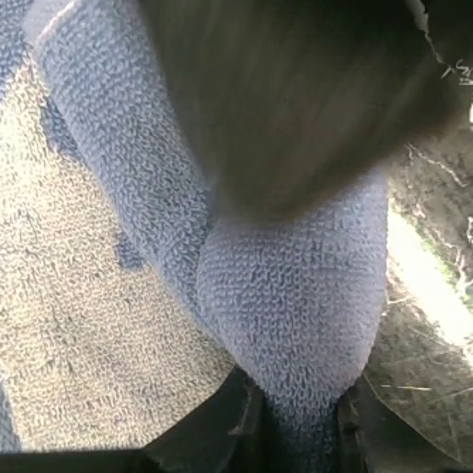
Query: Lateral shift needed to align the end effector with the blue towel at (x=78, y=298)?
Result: 5.4 centimetres left
